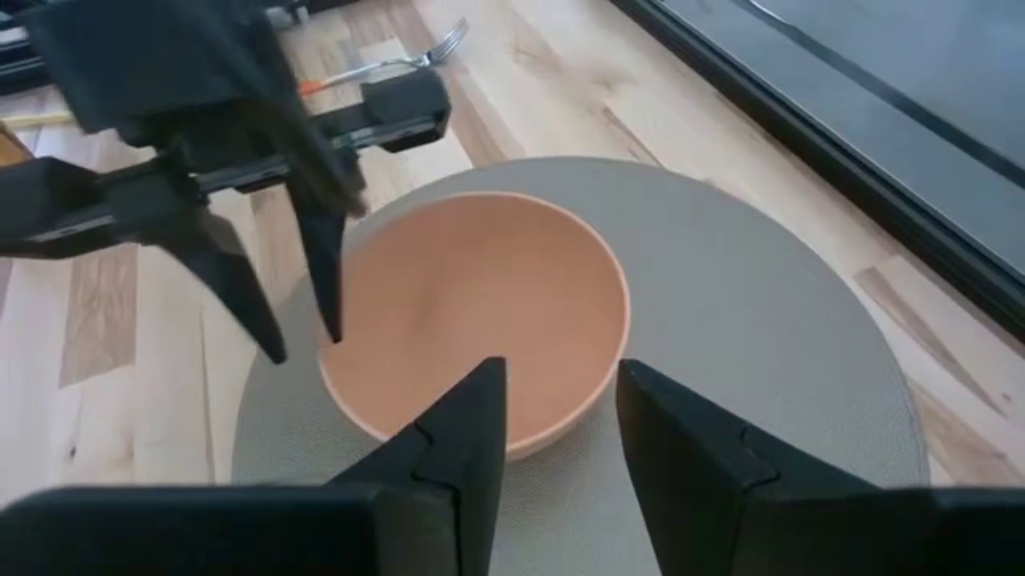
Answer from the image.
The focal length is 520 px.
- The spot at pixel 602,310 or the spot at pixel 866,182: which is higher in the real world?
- the spot at pixel 602,310
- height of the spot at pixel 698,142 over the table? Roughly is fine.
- 0.00 metres
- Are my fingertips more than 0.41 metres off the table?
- no
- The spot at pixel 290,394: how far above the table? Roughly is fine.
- 0.00 metres
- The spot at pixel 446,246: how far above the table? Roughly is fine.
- 0.05 metres
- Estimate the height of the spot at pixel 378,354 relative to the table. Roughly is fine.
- 0.04 metres
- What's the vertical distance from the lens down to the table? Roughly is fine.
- 0.27 metres
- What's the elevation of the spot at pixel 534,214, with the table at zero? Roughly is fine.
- 0.07 metres
